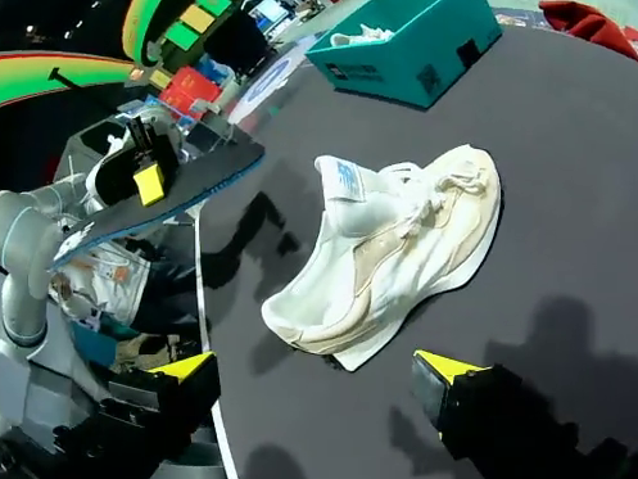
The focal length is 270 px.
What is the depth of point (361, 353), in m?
0.277
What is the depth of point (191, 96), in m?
5.451
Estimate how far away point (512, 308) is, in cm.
20.1
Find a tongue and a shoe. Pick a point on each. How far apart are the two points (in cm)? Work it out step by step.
Tongue: pixel (358, 202), depth ≈ 19.3 cm
Shoe: pixel (407, 230), depth ≈ 20.9 cm
Difference in the image plane ≈ 4.6 cm
Depth difference = 20.9 - 19.3 = 1.6 cm
Total distance = √(difference in the image plane² + depth difference²) = √(4.6² + 1.6²) = 4.9 cm
